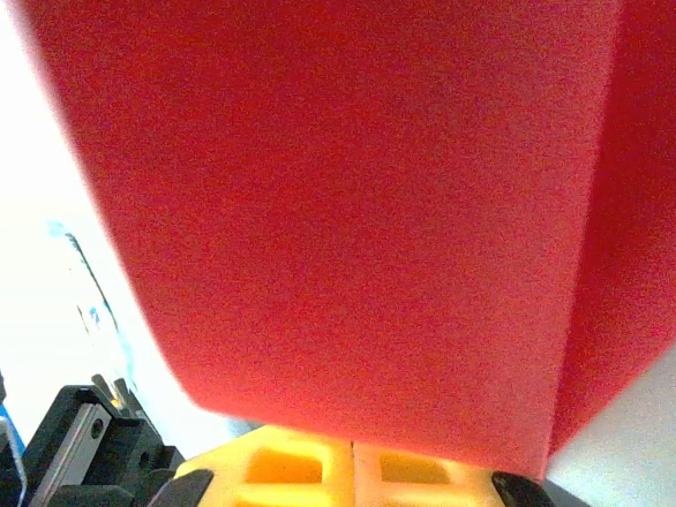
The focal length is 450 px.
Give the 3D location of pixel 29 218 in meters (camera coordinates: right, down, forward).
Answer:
(-0.399, -0.045, 0.590)

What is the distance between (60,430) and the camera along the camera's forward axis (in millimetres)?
134

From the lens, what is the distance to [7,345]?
0.61 m

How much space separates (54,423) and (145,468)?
0.04 metres

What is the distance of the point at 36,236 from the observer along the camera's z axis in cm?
59.9

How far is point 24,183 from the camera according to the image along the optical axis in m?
0.57

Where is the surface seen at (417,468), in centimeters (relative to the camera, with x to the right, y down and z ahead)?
(1.2, 3.2, 6.7)

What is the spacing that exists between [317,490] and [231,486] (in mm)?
12

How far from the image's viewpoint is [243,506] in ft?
0.19

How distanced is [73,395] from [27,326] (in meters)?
0.59

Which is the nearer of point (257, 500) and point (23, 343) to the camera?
point (257, 500)

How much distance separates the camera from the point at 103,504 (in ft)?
0.38

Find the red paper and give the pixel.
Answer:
[350,213]

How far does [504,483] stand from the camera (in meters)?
0.06

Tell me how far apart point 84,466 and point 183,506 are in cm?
10.2

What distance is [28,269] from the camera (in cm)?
60.2
